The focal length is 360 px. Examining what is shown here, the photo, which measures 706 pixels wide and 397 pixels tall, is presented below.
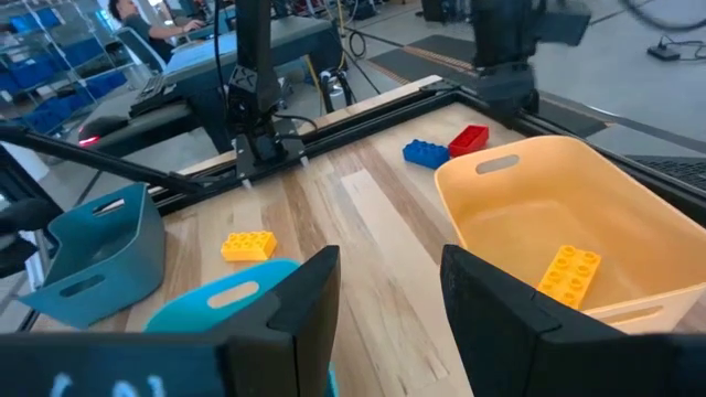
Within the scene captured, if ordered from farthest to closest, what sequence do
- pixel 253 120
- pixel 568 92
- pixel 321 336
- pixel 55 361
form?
pixel 568 92 > pixel 253 120 > pixel 321 336 > pixel 55 361

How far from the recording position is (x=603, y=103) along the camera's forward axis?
224.5 centimetres

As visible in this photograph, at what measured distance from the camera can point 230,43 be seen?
1037 millimetres

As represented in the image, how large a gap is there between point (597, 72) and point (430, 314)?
3048 millimetres

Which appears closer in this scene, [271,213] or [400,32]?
[271,213]

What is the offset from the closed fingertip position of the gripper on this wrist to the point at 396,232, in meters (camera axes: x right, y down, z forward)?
(0.035, 0.017, 0.317)

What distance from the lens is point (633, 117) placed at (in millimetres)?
2038

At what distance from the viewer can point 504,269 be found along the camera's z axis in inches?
13.35

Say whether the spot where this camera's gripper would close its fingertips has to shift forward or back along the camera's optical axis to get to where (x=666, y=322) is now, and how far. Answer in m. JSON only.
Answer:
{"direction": "forward", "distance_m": 0.122}

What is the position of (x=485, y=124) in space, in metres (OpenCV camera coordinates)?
(0.210, -0.129, 0.582)

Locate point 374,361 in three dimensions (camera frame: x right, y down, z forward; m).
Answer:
(0.014, 0.135, 0.302)

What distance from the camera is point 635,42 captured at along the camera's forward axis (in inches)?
111.61

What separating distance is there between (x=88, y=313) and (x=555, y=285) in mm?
502

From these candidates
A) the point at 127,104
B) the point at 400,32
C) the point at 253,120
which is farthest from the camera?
the point at 400,32

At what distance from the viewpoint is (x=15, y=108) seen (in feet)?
15.164

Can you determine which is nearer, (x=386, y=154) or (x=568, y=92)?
(x=386, y=154)

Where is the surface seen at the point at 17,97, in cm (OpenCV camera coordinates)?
(-452.3, -138.9, 464.9)

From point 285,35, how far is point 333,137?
1.730 ft

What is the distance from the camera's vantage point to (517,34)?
0.375 metres

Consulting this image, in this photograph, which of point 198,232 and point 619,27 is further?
point 619,27

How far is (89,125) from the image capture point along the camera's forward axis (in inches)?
35.10

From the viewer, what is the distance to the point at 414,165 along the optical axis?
0.534 metres

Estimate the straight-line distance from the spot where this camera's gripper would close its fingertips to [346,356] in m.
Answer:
0.236

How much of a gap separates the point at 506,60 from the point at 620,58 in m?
3.096

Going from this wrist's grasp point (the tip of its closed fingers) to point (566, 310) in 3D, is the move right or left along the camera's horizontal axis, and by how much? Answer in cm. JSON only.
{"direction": "right", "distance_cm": 2.8}

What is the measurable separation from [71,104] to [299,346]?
6632 millimetres

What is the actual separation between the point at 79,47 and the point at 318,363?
20.983ft
